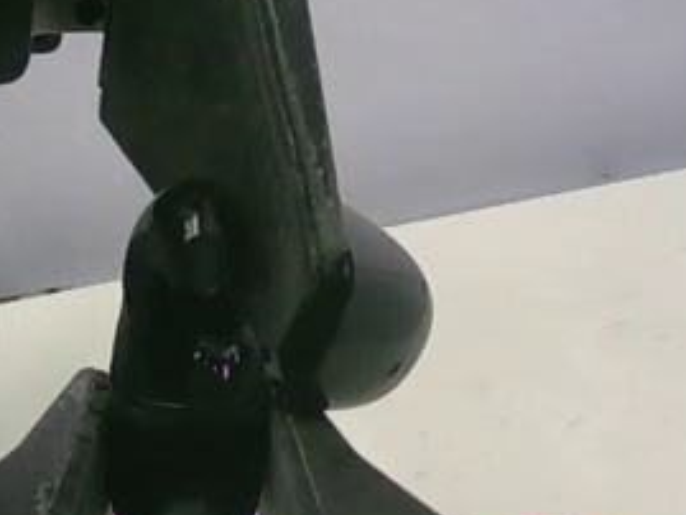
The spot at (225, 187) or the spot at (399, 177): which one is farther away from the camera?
Farther: the spot at (399, 177)
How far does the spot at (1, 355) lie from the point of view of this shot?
Maybe 62.6 cm.
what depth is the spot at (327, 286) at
It's roughly 11.7 cm from the lens.
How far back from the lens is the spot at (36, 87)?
70.9 cm from the camera.
